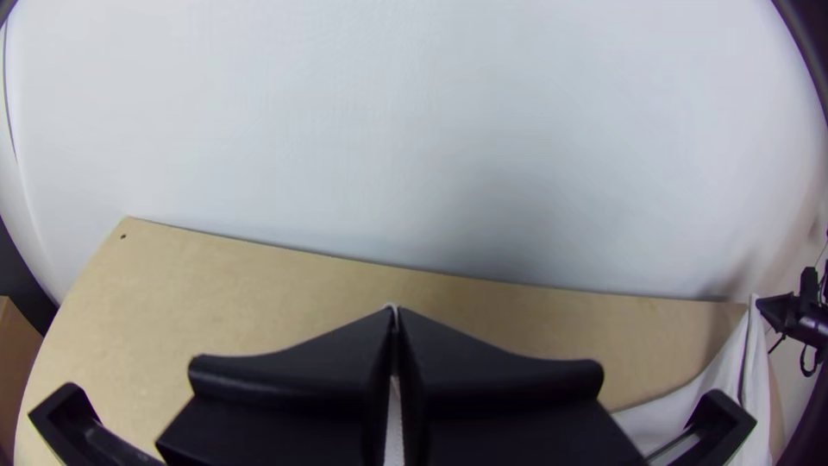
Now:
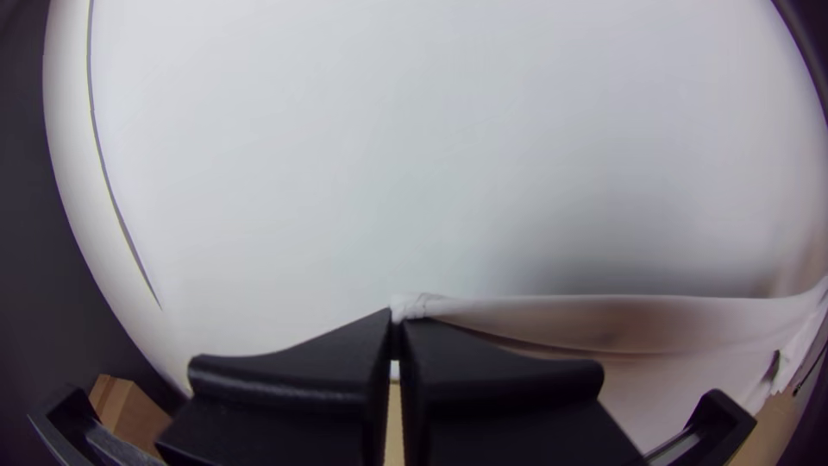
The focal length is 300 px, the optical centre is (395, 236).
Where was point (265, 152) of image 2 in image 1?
out of view
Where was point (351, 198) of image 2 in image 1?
out of view
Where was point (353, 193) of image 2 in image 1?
out of view
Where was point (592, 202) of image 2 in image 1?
out of view
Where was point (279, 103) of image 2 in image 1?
out of view
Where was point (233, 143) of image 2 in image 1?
out of view
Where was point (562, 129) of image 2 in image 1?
out of view
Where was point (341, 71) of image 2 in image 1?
out of view
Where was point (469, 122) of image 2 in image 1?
out of view
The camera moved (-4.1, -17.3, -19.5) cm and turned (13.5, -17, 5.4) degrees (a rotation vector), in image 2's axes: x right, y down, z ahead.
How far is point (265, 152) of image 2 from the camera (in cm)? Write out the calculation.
In image 1: out of view, so can't triangulate
Depth ≈ 30.4 cm
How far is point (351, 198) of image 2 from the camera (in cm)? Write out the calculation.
In image 1: out of view, so can't triangulate
Depth ≈ 31.0 cm
